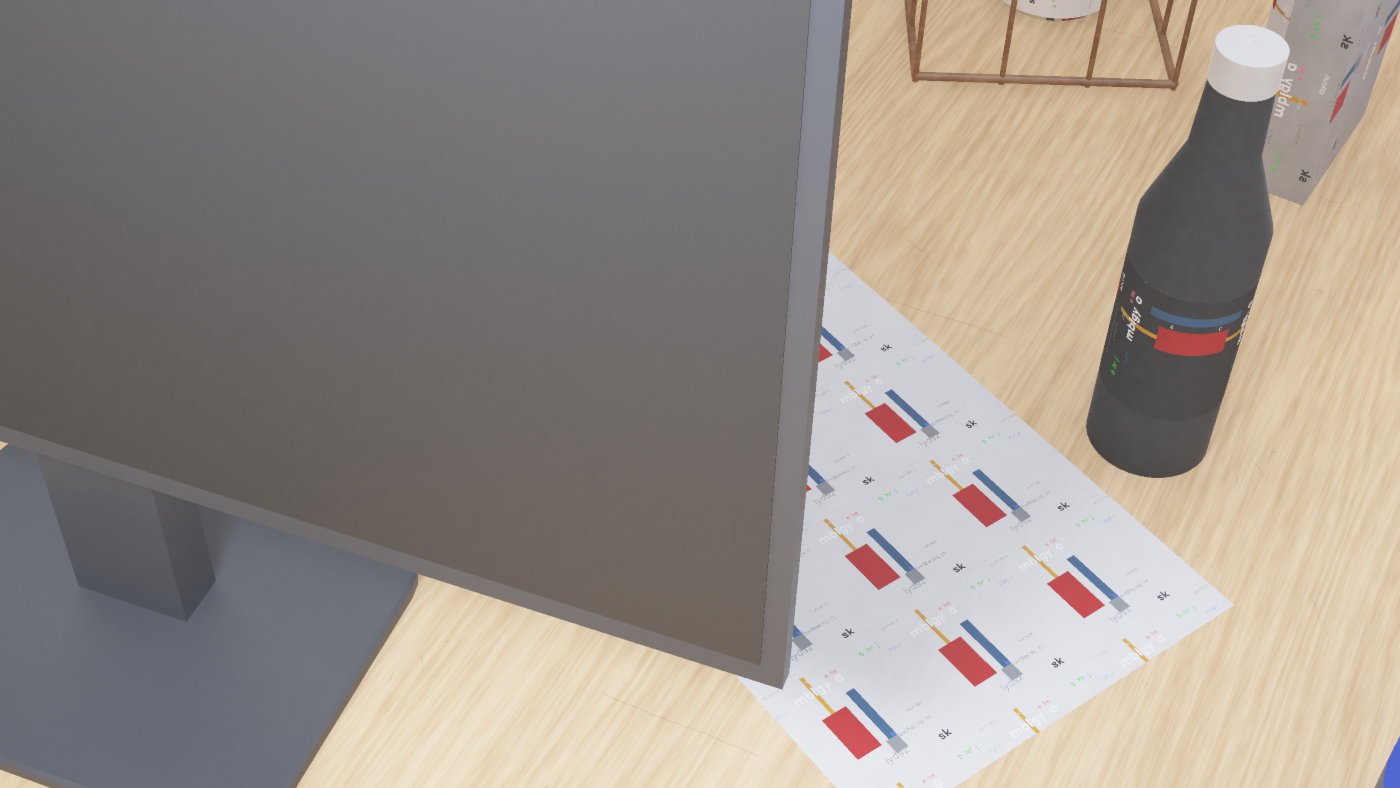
[request] Does the bottle located at (x=1191, y=271) fall at a range of less than 40 cm from the camera? Yes or no?
[reply] no
[request] Does the spot at pixel (x=326, y=412) fall at a range of less than 200 cm from the camera? Yes or no?
[reply] yes
[request] Does the spot at pixel (x=197, y=655) fall at a range of less than 100 cm from the camera? Yes or no?
[reply] yes
[request] Does the spot at pixel (x=360, y=662) fall at a range of less than 40 cm from the camera? Yes or no?
[reply] no
[request] Does the spot at pixel (x=1129, y=252) fall at a range of less than 40 cm from the camera? Yes or no?
[reply] no
[request] Does the spot at pixel (x=383, y=378) fall at a range of less than 30 cm from the camera? Yes or no?
[reply] no
